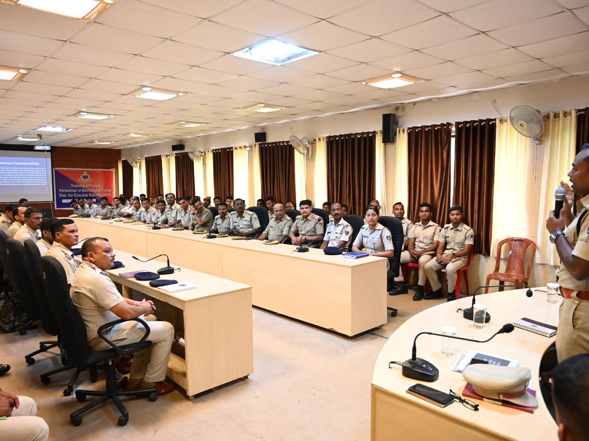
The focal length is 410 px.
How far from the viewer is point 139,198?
12280 millimetres

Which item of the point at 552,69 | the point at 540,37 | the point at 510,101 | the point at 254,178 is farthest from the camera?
the point at 254,178

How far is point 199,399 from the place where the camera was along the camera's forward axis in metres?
2.85

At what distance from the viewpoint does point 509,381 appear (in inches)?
56.4

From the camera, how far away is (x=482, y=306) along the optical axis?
231 cm

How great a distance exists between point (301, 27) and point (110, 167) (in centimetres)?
1226

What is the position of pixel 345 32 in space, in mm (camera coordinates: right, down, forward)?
(394, -1462, 3219)

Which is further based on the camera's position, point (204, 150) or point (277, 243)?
point (204, 150)

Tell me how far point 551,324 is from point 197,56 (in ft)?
11.4

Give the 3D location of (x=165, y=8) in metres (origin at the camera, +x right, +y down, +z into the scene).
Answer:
(-0.85, -1.40, 2.72)

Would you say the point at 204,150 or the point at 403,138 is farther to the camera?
the point at 204,150

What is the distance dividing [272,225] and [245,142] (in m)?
3.36

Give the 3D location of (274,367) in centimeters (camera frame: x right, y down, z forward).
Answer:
(-16, 120, 335)

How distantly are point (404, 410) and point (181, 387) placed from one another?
6.56 ft

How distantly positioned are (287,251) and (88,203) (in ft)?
33.1

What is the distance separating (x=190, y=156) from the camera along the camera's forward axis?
10.7 m

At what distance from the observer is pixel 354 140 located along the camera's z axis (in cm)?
697

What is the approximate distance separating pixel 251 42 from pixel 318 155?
435cm

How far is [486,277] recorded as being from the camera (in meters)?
5.40

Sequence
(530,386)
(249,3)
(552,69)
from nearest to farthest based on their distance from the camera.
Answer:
(530,386) < (249,3) < (552,69)

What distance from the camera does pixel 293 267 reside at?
14.0ft

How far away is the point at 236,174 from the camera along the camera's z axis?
958 cm

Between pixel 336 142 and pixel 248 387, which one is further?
pixel 336 142
